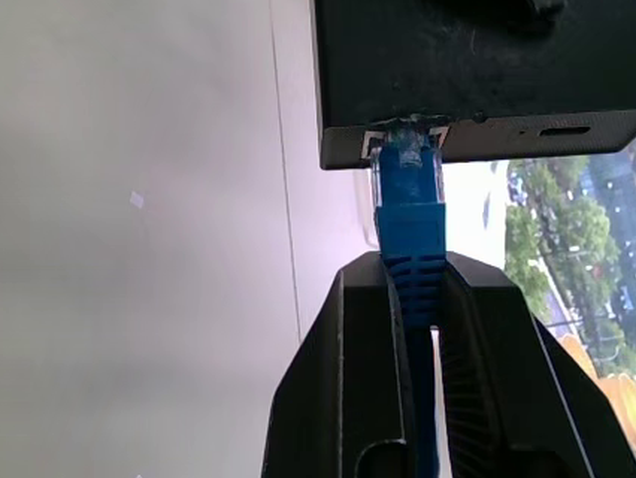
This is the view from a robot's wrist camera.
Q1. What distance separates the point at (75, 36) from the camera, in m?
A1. about 0.209 m

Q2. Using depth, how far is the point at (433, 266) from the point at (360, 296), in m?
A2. about 0.017 m

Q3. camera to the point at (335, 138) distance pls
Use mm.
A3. about 96 mm

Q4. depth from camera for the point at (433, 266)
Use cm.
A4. about 9.1 cm

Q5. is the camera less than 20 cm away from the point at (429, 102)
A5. yes

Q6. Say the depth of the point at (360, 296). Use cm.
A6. about 8.0 cm

